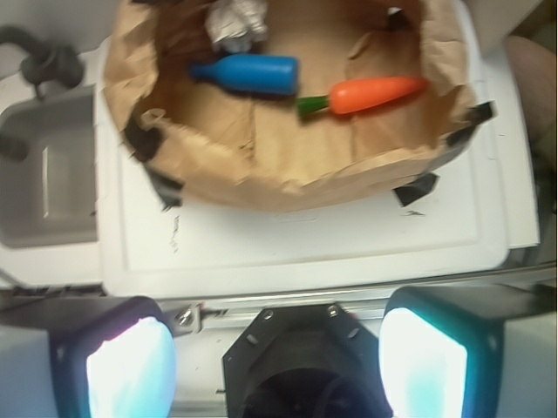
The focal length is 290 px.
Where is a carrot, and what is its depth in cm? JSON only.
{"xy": [350, 96], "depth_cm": 26.0}
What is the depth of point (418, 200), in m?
0.275
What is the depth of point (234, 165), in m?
0.161
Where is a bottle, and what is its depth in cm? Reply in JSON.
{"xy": [266, 74], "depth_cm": 26.0}
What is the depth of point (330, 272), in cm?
27.6
